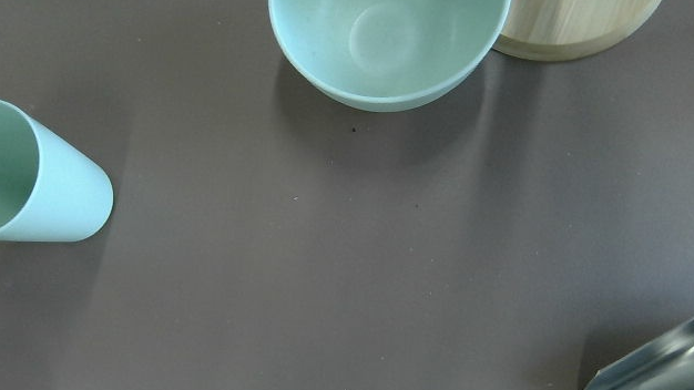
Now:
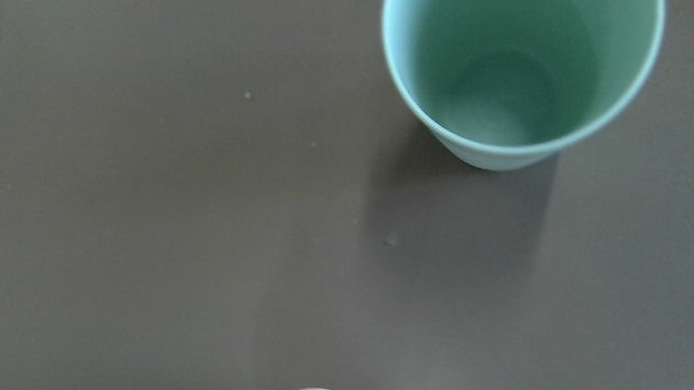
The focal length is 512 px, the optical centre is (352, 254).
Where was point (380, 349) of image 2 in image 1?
out of view
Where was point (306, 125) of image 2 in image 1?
out of view
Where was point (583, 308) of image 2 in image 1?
[111, 330]
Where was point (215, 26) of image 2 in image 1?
out of view
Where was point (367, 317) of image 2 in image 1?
out of view
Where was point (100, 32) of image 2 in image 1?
out of view
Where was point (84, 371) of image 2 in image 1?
out of view
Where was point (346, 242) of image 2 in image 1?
out of view
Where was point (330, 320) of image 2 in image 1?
out of view
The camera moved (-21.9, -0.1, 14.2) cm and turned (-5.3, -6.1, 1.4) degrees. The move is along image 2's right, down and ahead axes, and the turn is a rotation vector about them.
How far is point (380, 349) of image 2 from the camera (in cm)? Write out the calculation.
Match in image 1: out of view, so can't triangulate
Estimated depth ~ 23.5 cm
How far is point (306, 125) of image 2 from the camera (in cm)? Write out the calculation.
Match in image 1: out of view, so can't triangulate
Estimated depth ~ 24.7 cm
